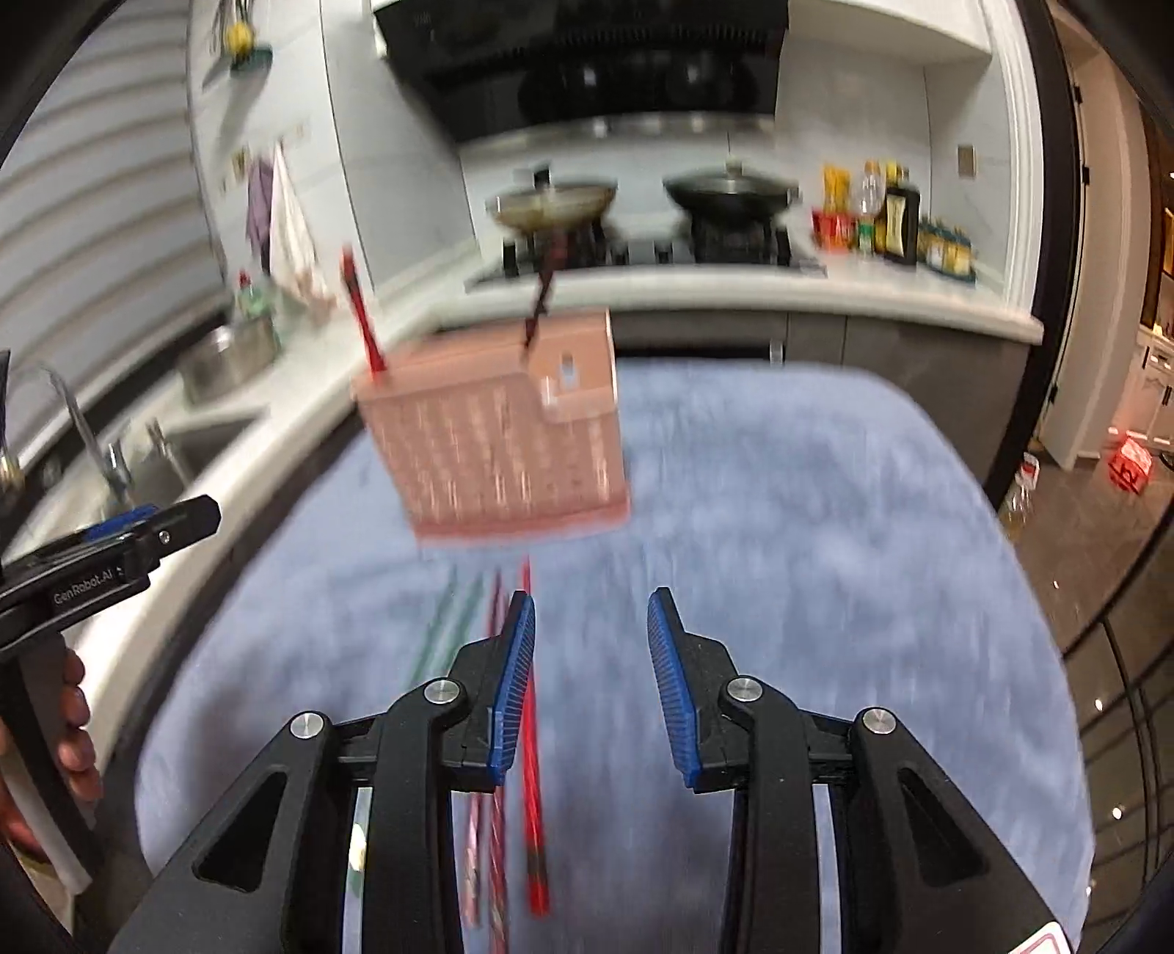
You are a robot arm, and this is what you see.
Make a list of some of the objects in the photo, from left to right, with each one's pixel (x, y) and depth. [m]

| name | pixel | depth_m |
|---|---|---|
| stainless steel pot | [231, 356] | 0.652 |
| white towel | [294, 268] | 0.722 |
| red chopstick | [376, 362] | 0.316 |
| green chopstick | [458, 635] | 0.289 |
| pink plastic basket | [478, 437] | 0.305 |
| red chopstick | [536, 854] | 0.174 |
| stainless steel pot | [546, 206] | 0.840 |
| gas stove | [591, 246] | 0.979 |
| stainless steel pot | [734, 196] | 0.762 |
| dark sauce bottle | [901, 208] | 0.732 |

